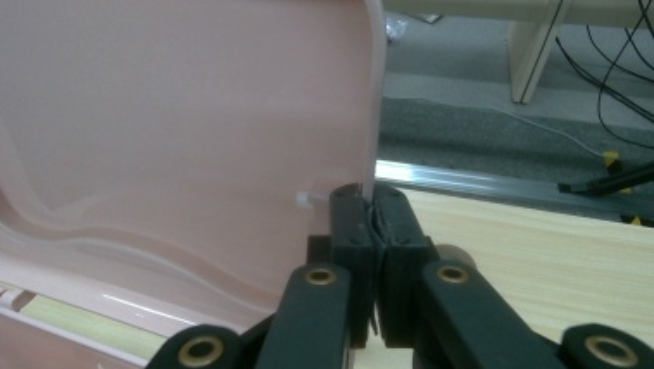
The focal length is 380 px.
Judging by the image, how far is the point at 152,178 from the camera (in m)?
0.18

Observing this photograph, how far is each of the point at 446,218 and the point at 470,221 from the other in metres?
0.02

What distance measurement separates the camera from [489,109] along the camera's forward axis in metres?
1.43

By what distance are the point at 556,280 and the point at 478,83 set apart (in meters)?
1.39

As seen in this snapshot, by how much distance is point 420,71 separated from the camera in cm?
162.3

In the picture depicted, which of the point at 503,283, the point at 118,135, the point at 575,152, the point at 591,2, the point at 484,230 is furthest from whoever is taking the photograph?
the point at 575,152

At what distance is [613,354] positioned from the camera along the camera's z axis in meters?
0.05

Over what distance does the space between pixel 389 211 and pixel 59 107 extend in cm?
17.6

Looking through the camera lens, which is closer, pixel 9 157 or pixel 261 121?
pixel 261 121

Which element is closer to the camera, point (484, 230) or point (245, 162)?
point (245, 162)

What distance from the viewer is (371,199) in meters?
0.10

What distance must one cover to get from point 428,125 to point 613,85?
2.544 ft

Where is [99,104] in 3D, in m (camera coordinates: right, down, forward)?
(-0.106, -0.037, 0.175)

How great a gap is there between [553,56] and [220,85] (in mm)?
1888

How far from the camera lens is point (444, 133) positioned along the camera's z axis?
53.17 inches

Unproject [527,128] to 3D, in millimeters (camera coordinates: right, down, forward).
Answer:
(722, -202, 1347)

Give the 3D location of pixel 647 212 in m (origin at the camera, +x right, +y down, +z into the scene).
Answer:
(0.937, 0.083, 1.081)

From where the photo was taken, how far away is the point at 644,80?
57.56 inches

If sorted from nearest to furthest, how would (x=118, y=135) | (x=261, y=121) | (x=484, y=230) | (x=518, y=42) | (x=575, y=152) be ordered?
(x=261, y=121)
(x=118, y=135)
(x=484, y=230)
(x=575, y=152)
(x=518, y=42)

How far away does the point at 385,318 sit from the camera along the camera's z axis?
0.254ft

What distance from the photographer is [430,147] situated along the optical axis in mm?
1310

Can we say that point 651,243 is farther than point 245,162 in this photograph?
Yes

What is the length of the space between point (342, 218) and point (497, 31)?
204.3 cm
